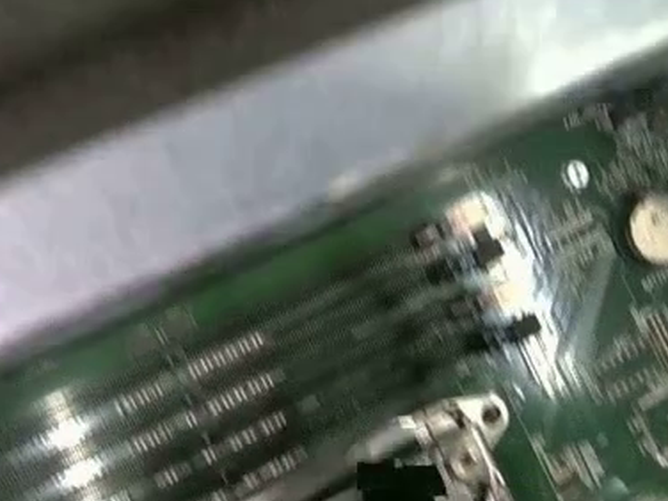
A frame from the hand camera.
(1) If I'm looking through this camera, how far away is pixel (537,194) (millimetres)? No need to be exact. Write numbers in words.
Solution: one hundred ninety-five millimetres
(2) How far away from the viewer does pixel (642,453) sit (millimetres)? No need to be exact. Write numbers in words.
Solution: one hundred ninety-two millimetres
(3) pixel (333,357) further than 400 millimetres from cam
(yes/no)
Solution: no
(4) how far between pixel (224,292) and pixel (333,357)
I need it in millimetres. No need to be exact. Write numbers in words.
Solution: thirty-two millimetres
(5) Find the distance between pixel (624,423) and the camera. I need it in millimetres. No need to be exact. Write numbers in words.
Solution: one hundred ninety-two millimetres
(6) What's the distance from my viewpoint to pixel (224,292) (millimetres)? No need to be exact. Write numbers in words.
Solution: one hundred eighty-one millimetres
